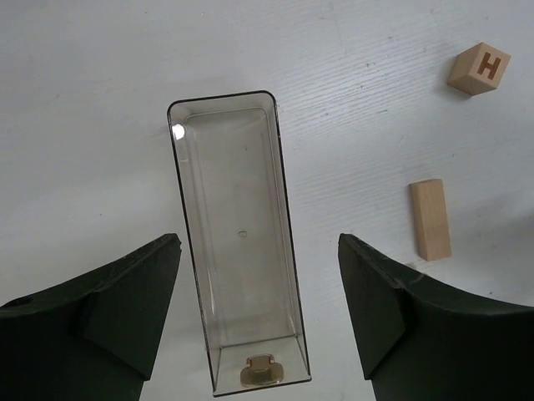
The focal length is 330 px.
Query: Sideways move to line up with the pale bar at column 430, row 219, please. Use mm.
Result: right: 156 mm
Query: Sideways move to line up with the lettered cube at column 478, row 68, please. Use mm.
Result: right: 184 mm
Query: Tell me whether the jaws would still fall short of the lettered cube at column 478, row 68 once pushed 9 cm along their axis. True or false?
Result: true
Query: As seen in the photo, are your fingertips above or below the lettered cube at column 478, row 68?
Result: below
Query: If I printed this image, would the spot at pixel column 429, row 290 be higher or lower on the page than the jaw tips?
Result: lower
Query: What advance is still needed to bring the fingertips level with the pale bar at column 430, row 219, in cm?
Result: 9.9 cm
